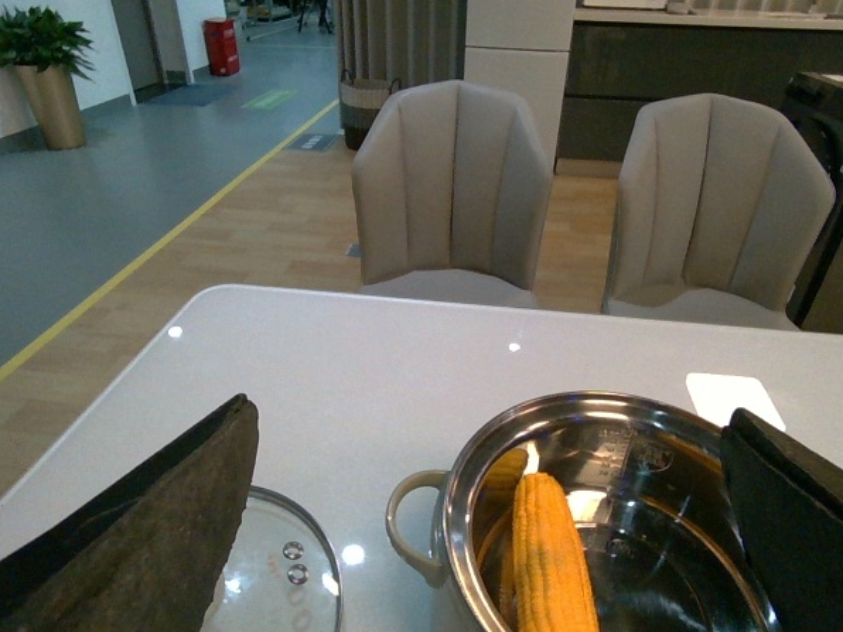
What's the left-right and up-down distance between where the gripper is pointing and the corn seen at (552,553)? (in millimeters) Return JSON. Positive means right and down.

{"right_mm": 58, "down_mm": 219}

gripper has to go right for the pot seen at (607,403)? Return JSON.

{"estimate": true}

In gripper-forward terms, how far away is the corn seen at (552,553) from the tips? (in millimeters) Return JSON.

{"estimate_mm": 130}

